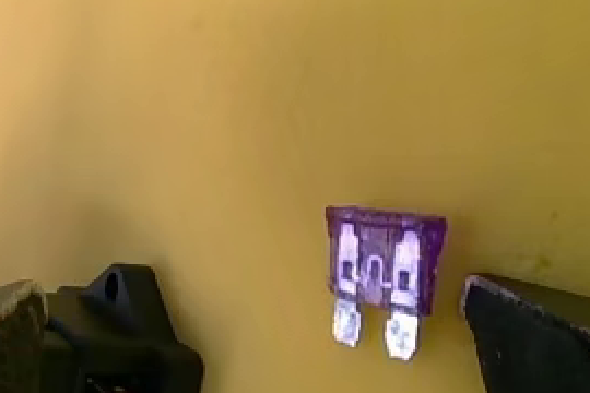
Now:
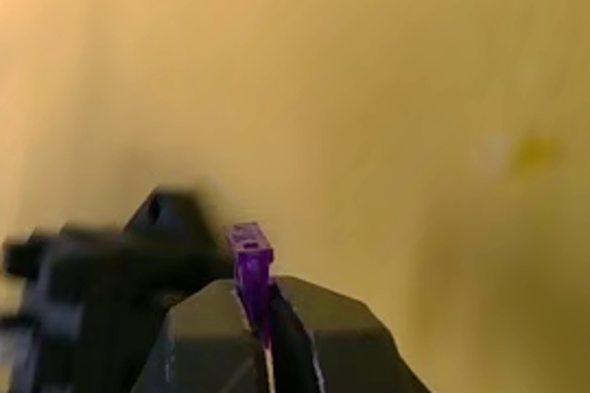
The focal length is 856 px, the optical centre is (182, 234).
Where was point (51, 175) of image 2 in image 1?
[4, 184]
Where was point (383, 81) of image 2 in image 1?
[345, 167]
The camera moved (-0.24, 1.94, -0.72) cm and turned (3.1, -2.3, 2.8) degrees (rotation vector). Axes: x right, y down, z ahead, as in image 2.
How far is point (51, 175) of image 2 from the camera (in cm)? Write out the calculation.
Match in image 1: (4, 184)
Lens distortion: small
With the camera's turn undone = (4, 184) rotated by (-3.1, 2.3, -2.8) degrees = (39, 238)
Shift in y = 238 − 175 = 63 px
Pixels from centre = 238 − 234 = 4 px
Depth = (focal length × move down − pixels from centre × move ahead) / shift = (856 × 1.94 − 4 × (-0.72)) / 63 = (1660.64 − (-2.88)) / 63 = 1663.52 / 63 = 26.4 cm
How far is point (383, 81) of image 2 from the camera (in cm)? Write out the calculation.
Match in image 1: (345, 167)
Lens distortion: small
With the camera's turn undone = (345, 167) rotated by (-3.1, 2.3, -2.8) degrees = (378, 204)
Shift in y = 204 − 81 = 123 px
Pixels from centre = 204 − 234 = -30 px
Depth = (focal length × move down − pixels from centre × move ahead) / shift = (856 × 1.94 − (-30) × (-0.72)) / 123 = (1660.64 − 21.6) / 123 = 1639.04 / 123 = 13.3 cm
